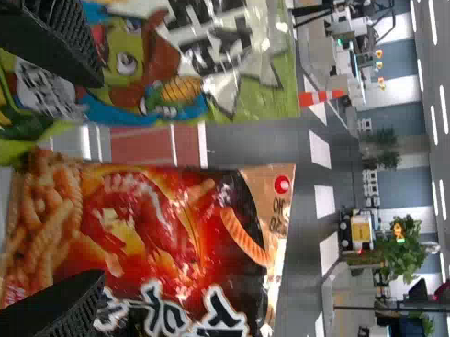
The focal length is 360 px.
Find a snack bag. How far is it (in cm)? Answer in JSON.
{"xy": [185, 242], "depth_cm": 22.8}
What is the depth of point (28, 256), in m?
0.235
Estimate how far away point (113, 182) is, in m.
0.249
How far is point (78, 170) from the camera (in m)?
0.254
